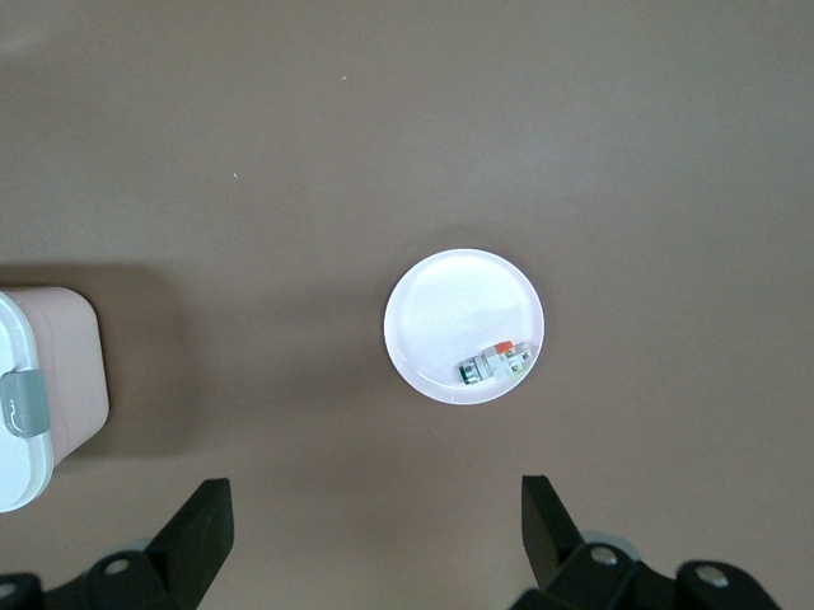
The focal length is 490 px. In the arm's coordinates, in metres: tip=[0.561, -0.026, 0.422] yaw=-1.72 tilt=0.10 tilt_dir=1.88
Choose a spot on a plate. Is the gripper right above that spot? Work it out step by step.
Plate: at (464, 301)
Spot straight below the gripper: (429, 300)
Error right in the picture ~ 0.041 m
Error up in the picture ~ -0.003 m
Picture right, in the arm's axes = (cos(yaw), sin(yaw)) = (cos(-1.72), sin(-1.72)) = (-0.149, -0.989)
Picture up, in the arm's axes = (-sin(yaw), cos(yaw)) = (0.989, -0.149)
Move = error right * picture right + error up * picture up = 0.041 * (-0.149, -0.989) + (-0.003) * (0.989, -0.149) = (-0.009, -0.040) m
Goal = tip + move = (0.561, -0.026) + (-0.009, -0.040) = (0.552, -0.066) m
Length of the move = sqrt((-0.009)**2 + (-0.040)**2) = 0.041 m
Lined up (within 0.02 m)? 0.041 >= 0.02, so no
